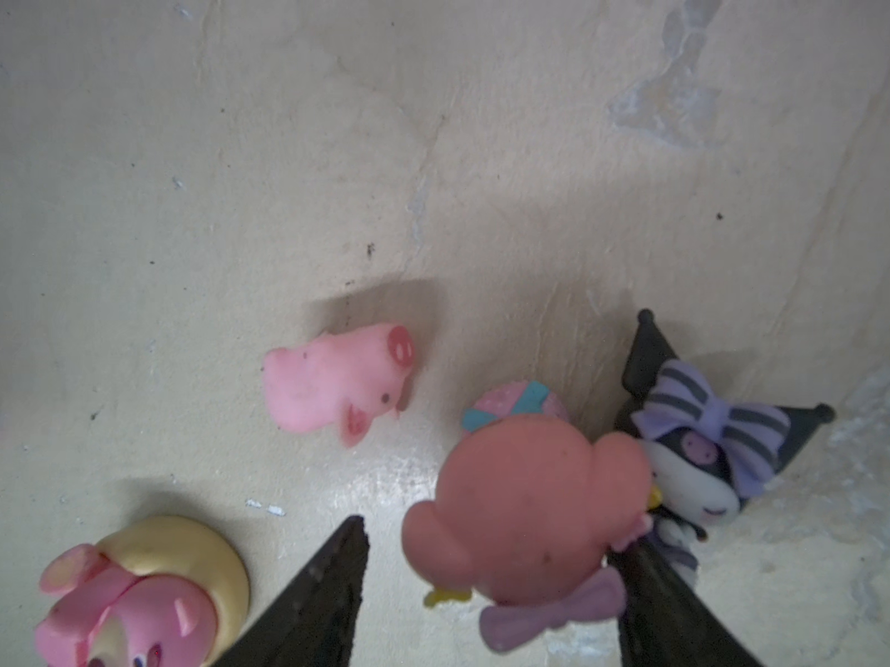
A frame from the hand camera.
Prompt: Figure out the length of the pink pig. Give it in cm. Format: JSON
Response: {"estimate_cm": 4.3}

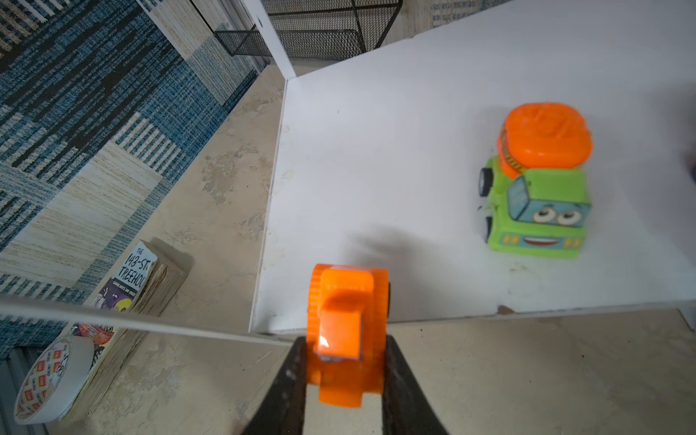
Prompt: Figure out the length of the green-orange car at column 538, row 189. Give it in cm. Format: JSON
Response: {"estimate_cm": 5.4}

